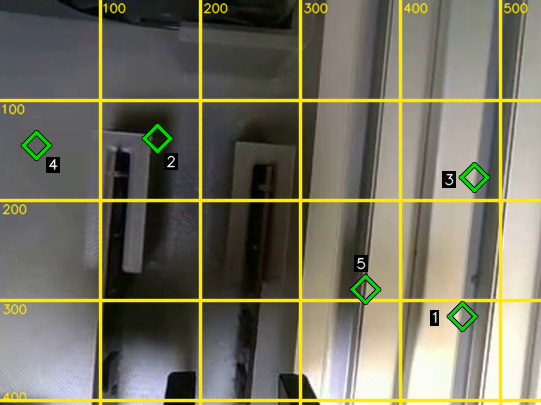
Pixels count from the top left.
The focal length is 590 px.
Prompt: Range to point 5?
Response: 17.9 cm

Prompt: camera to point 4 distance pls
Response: 16.1 cm

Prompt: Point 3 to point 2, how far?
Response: 9.4 cm

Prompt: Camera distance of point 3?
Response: 18.2 cm

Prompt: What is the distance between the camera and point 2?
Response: 16.6 cm

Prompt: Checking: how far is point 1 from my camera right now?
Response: 18.4 cm

